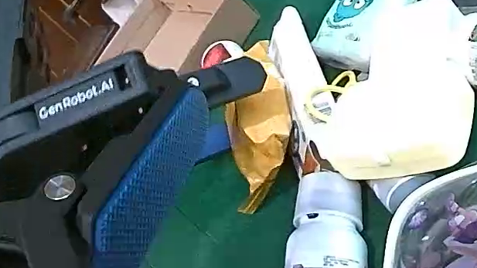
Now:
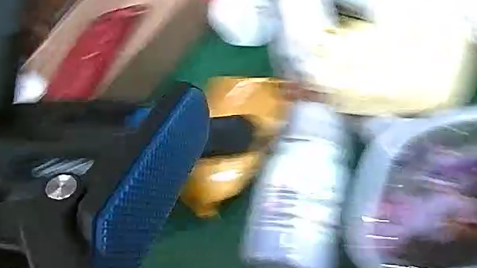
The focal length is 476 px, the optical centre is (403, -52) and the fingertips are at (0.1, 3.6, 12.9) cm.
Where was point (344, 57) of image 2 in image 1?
[347, 119]
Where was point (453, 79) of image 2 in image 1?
[462, 129]
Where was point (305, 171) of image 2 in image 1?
[324, 246]
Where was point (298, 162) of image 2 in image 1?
[317, 239]
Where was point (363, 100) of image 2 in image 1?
[373, 164]
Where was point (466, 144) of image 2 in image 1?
out of view
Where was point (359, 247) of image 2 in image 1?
out of view
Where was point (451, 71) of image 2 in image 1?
[459, 120]
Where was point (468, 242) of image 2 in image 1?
out of view
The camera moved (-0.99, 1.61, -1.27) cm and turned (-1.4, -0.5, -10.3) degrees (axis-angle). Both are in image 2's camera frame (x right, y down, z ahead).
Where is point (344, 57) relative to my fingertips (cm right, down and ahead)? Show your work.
In image 1: (347, 119)
Lens distortion: too large to triangulate
Depth ~ 20.9 cm
Right of the camera ~ -2.7 cm
Down from the camera ~ 4.9 cm
From the fingertips = (right, down, depth) - fingertips = (-2.7, 4.9, 20.9) - (0.1, 3.6, 12.9) = (-2.8, 1.3, 8.0) cm
Would the fingertips close on that exact spot? no
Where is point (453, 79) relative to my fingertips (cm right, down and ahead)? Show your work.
In image 1: (462, 129)
Lens distortion: too large to triangulate
Depth ~ 18.6 cm
Right of the camera ~ 2.0 cm
Down from the camera ~ 5.3 cm
From the fingertips = (right, down, depth) - fingertips = (2.0, 5.3, 18.6) - (0.1, 3.6, 12.9) = (1.9, 1.7, 5.7) cm
Would the fingertips close on that exact spot? no
